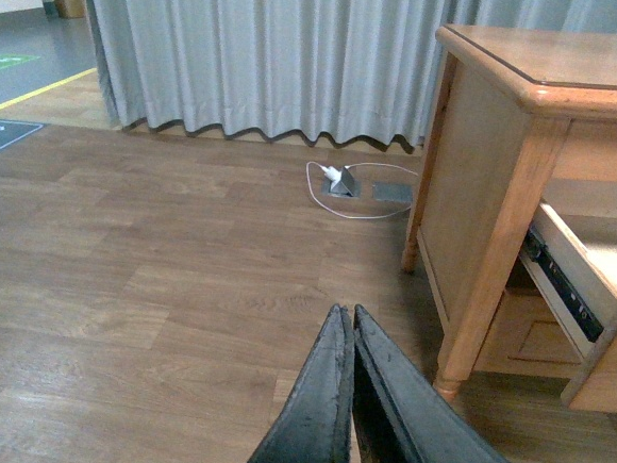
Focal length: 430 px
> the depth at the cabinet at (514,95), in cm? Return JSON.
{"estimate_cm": 40.1}
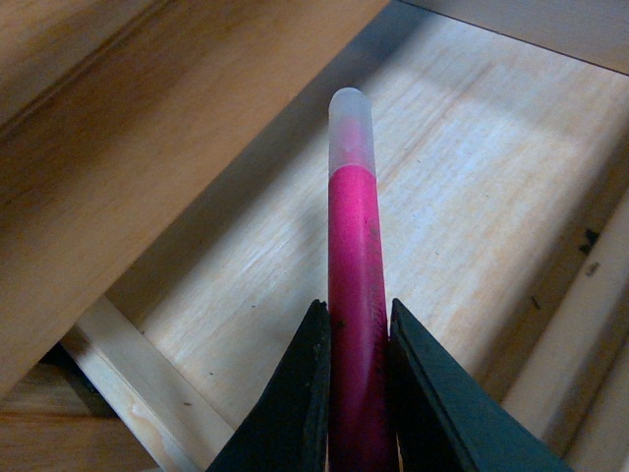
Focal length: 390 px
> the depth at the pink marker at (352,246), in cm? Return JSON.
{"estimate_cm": 10.3}
